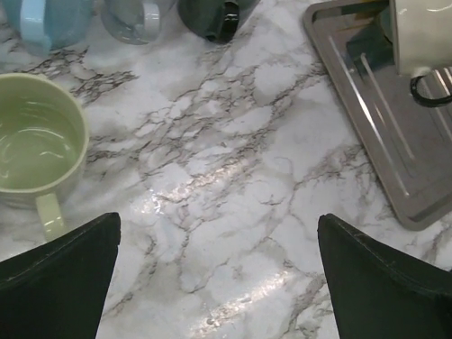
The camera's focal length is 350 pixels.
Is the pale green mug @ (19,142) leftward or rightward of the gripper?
Easy: left.
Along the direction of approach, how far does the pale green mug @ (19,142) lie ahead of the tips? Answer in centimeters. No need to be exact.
About 15cm.
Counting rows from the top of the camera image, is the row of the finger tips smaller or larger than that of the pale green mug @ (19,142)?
The row number is larger for the finger tips.
